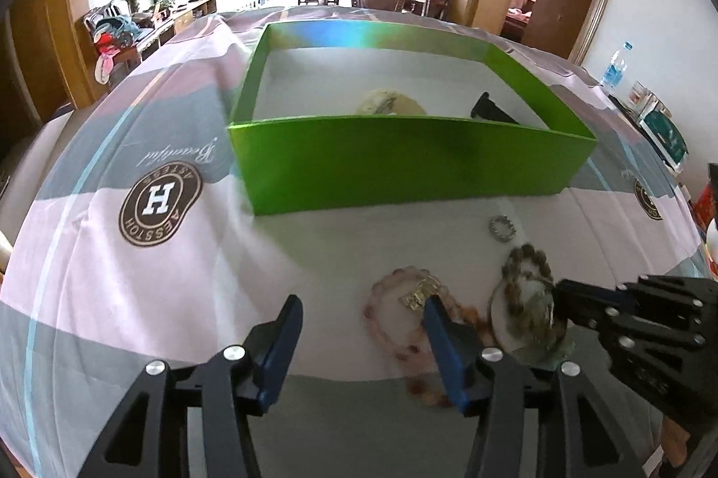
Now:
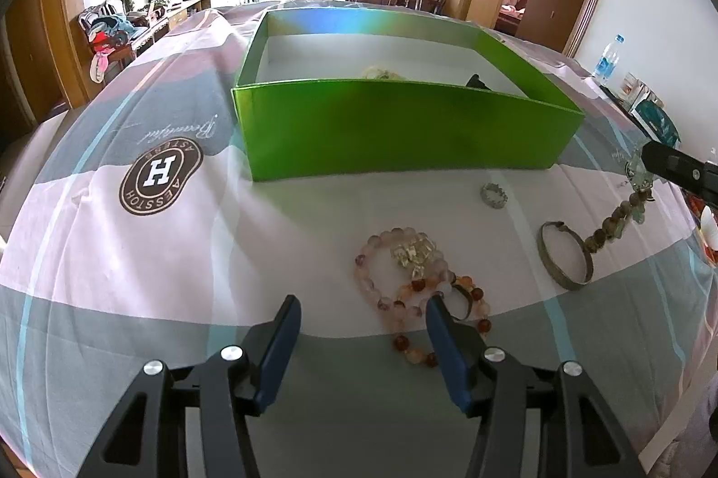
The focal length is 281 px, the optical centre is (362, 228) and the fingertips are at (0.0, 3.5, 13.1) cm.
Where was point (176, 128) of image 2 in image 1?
[175, 150]
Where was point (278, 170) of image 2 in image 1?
[279, 204]
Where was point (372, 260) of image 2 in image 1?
[380, 310]
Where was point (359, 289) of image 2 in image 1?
[372, 341]
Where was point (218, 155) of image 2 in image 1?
[218, 184]
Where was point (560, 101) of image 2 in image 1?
[572, 126]
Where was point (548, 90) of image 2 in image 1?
[558, 110]
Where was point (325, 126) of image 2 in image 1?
[327, 164]
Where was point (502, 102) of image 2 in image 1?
[511, 133]
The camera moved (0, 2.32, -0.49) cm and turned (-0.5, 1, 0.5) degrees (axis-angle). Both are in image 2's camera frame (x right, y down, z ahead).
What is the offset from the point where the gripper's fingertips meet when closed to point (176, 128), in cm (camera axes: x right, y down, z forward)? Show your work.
Match in image 1: (175, 150)
Lens distortion: too large to triangulate
Depth by eye ≈ 20.7 cm
Right of the camera ≈ -17.4 cm
Down from the camera ≈ -9.4 cm
From the fingertips = (right, down, depth) - fingertips = (-17.4, -9.4, 20.7) - (0.0, 3.5, 13.1) = (-17.4, -12.9, 7.6) cm
If I closed now, would that point be between the fingertips? no
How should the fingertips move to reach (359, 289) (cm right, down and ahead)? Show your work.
Match in image 1: (372, 341)
Lens distortion: too large to triangulate
Depth by eye ≈ 14.8 cm
Right of the camera = (x - centre x) * depth / focal length = (359 - 362) * 14.8 / 281 = -0.2 cm
Down from the camera = (y - centre y) * depth / focal length = (289 - 228) * 14.8 / 281 = 3.2 cm
From the fingertips = (right, down, depth) - fingertips = (-0.2, 3.2, 14.8) - (0.0, 3.5, 13.1) = (-0.2, -0.3, 1.7) cm
If I closed now, would that point be between the fingertips? no
